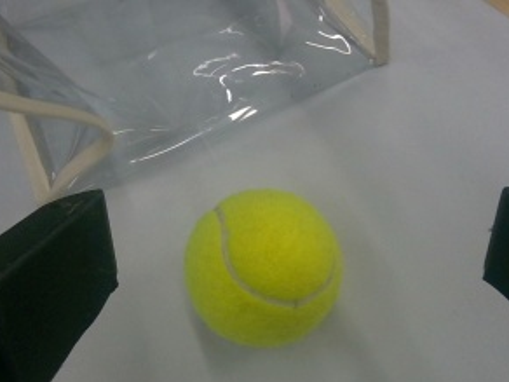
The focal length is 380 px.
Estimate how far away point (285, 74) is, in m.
0.267
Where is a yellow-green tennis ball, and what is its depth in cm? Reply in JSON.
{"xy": [262, 262], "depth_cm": 13.4}
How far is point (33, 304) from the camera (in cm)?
6.2
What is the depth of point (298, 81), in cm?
26.3
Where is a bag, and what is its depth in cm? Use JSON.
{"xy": [117, 77], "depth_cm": 28.2}
